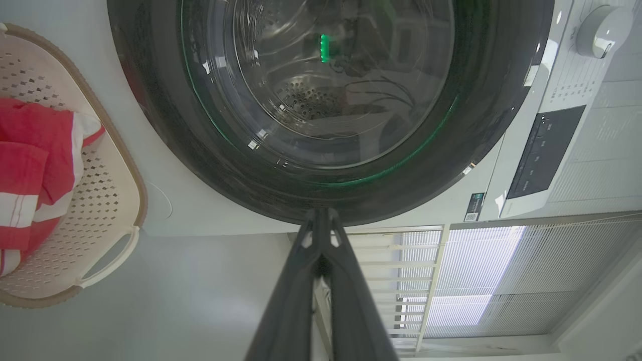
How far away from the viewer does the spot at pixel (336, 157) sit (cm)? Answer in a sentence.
Relative to the camera, the spot at pixel (336, 157) sits at a depth of 39 centimeters.
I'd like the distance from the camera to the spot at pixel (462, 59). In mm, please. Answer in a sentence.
The spot at pixel (462, 59) has a depth from the camera of 285 millimeters.
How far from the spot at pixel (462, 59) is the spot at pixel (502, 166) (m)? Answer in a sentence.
The actual distance between the spot at pixel (502, 166) and the spot at pixel (462, 59) is close to 0.21 meters.
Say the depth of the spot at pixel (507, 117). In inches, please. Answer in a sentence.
Looking through the camera, the spot at pixel (507, 117) is about 12 inches away.
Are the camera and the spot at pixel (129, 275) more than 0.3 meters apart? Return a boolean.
True
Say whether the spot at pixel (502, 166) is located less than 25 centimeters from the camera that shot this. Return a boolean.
False
